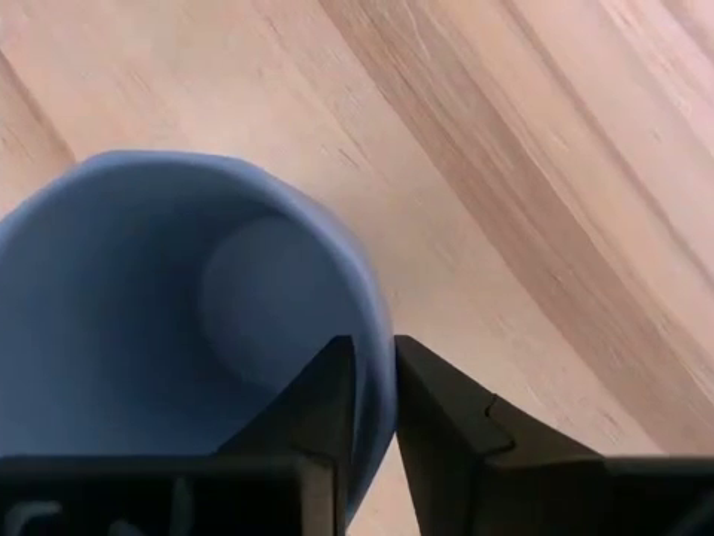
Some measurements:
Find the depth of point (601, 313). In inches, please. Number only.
7
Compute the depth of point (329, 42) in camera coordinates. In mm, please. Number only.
182
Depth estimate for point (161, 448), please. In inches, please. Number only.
5
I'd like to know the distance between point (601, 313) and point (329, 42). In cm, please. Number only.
14
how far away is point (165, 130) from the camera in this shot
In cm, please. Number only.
19
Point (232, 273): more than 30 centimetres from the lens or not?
no
